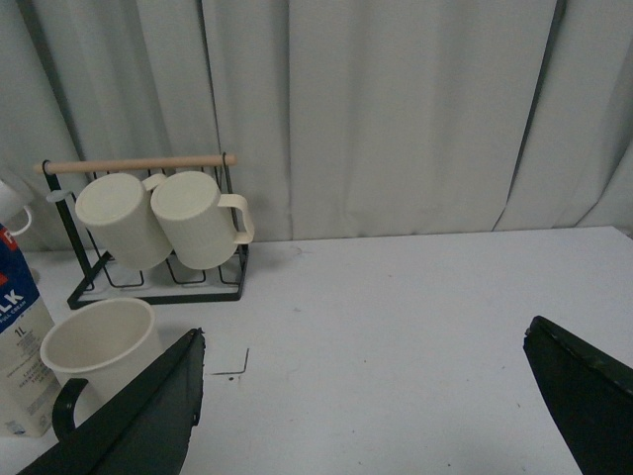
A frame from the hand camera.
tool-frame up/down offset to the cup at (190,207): down 109 mm
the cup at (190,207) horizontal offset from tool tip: left 145 mm
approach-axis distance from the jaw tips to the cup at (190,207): 308 mm
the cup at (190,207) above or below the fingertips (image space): above
